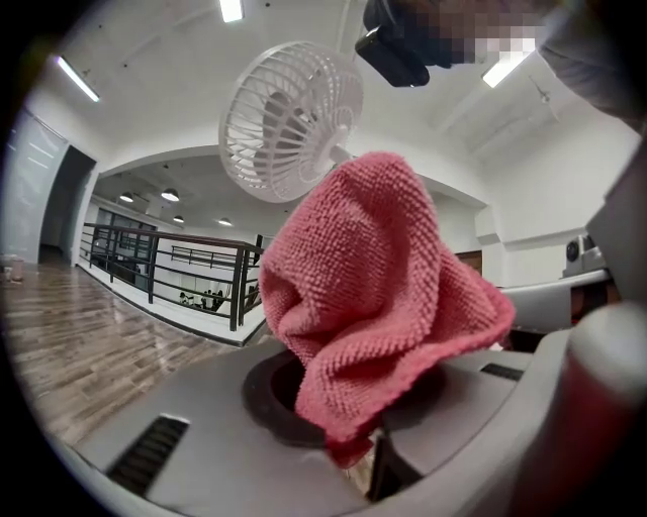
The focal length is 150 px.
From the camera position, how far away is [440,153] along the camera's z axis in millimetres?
1796

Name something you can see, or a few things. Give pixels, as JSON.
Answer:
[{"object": "pink cloth", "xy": [384, 294]}, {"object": "fan", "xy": [294, 121]}]

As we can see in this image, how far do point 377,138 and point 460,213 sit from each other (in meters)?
2.442

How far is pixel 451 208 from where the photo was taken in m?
2.965

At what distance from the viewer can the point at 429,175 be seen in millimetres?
1694

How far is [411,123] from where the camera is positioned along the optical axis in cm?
176.6

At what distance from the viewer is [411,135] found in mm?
1749

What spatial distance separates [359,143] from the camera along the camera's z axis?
1598mm

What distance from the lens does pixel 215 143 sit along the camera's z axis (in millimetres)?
1333

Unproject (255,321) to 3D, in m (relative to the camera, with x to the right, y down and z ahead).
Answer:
(-0.968, 0.826, 1.585)

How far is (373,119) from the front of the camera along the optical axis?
1.682 metres

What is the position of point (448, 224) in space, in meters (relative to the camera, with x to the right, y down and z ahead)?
(2.572, -0.636, 3.043)

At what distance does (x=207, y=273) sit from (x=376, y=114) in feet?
25.787
